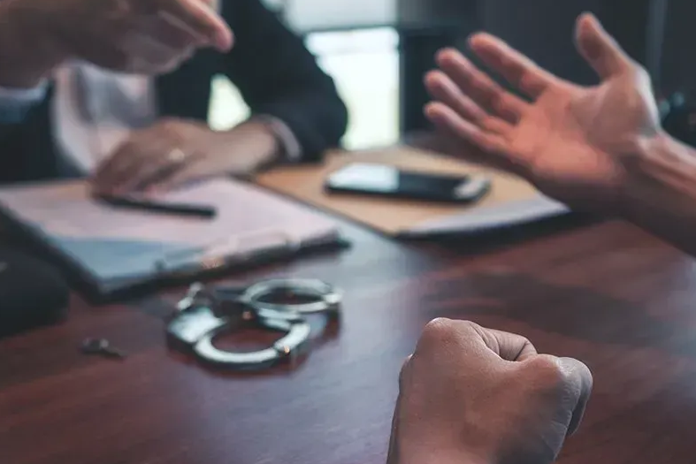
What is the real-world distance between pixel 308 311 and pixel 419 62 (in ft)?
5.07

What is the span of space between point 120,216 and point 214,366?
1.08 feet

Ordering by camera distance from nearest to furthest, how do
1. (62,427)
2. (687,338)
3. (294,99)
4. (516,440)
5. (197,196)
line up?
(516,440) < (62,427) < (687,338) < (197,196) < (294,99)

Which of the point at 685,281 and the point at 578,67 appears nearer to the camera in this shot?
the point at 685,281

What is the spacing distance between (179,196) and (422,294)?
1.15ft

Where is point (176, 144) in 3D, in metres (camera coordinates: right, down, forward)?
(-0.20, -0.10, 0.97)

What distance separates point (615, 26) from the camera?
8.83 ft

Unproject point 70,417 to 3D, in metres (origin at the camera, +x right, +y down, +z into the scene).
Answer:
(-0.17, 0.11, 0.49)

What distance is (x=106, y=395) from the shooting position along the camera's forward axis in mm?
516

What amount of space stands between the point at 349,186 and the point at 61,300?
0.41 m

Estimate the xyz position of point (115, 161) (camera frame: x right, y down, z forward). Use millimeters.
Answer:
(-260, -79, 914)

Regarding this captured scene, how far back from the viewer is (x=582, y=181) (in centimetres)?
69

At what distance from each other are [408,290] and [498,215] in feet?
0.66

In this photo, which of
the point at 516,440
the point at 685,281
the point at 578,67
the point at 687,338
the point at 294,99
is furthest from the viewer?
the point at 578,67

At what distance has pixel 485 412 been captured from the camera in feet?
1.20

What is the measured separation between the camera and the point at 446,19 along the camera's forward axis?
282cm

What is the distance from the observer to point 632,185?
66cm

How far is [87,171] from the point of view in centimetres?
130

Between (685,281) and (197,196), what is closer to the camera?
(685,281)

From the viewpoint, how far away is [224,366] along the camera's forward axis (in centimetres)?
55

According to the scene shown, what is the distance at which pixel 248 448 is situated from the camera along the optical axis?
46 cm

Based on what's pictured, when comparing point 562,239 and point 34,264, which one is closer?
point 34,264

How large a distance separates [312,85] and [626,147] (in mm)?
792
